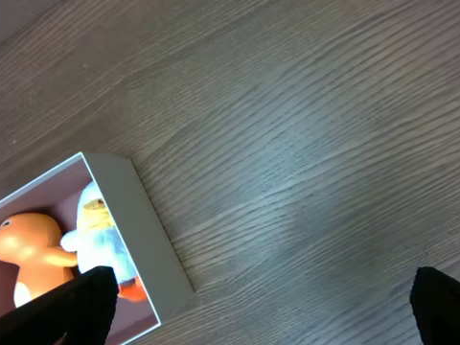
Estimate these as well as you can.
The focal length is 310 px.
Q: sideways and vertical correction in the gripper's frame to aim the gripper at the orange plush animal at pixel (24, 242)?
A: To line the gripper up with the orange plush animal at pixel (24, 242) in its own frame, it should move 10.8 in to the left and 6.1 in down.
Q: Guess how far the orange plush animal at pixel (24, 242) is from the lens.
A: The orange plush animal at pixel (24, 242) sits about 14.1 in away.
